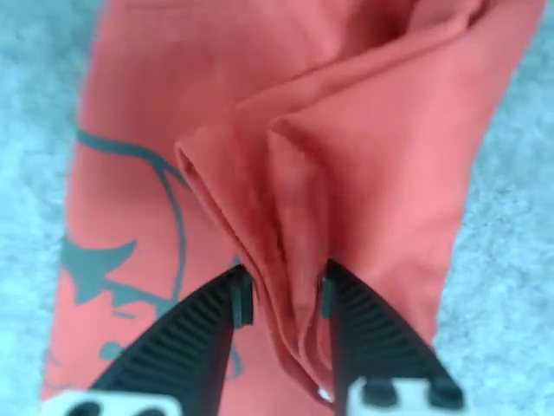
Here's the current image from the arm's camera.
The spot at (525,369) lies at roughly 7 inches from the camera.
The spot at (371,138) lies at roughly 5 inches from the camera.
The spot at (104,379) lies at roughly 3 inches from the camera.
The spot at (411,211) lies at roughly 5 inches from the camera.
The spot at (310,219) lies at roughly 5 inches from the camera.
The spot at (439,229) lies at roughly 5 inches from the camera.
